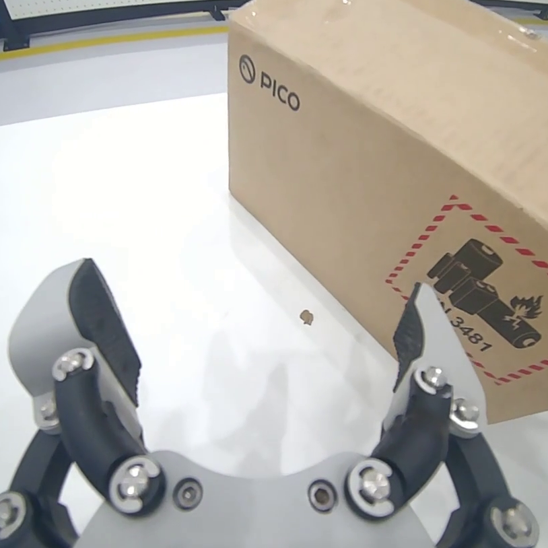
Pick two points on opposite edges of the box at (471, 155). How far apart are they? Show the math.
True size ≈ 22.5 cm
Opposite edges: (377, 339), (535, 34)
Apparent size = √((535 − 377)² + (339 − 34)²) = 343 px
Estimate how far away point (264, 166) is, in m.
0.268
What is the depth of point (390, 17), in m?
0.194
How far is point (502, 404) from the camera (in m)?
0.199
